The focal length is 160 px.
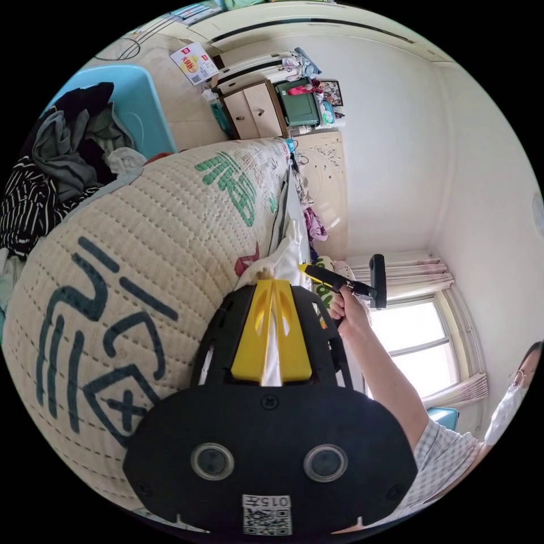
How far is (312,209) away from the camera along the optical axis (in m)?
1.659

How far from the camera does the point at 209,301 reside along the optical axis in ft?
0.267

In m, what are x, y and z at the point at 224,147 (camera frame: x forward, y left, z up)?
(0.165, 0.066, 0.175)

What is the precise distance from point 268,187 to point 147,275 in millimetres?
279

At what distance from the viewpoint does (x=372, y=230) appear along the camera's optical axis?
185.8 cm

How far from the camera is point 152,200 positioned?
0.199 feet

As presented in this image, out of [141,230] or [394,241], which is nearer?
[141,230]

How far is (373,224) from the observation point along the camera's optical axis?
5.857 ft

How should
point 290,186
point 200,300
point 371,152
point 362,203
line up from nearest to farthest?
point 200,300 → point 290,186 → point 371,152 → point 362,203

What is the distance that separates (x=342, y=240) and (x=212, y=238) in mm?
2214

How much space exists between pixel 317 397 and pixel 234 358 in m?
0.040

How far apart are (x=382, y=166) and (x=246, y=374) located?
6.829ft

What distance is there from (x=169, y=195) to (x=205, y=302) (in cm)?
6.3

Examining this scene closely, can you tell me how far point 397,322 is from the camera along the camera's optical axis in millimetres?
1669

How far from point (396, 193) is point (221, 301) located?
2248 millimetres

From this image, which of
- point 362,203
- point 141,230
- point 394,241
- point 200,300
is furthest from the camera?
point 394,241

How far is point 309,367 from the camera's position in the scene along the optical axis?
63mm

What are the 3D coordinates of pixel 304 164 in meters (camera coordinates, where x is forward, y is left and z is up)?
(1.080, -0.247, 0.913)

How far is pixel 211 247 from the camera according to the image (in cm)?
9.1

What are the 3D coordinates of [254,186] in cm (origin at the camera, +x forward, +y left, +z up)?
(19.0, 2.6, 12.0)

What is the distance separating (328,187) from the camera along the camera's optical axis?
1.484 m

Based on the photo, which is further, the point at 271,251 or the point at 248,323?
the point at 271,251

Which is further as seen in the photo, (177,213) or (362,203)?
(362,203)
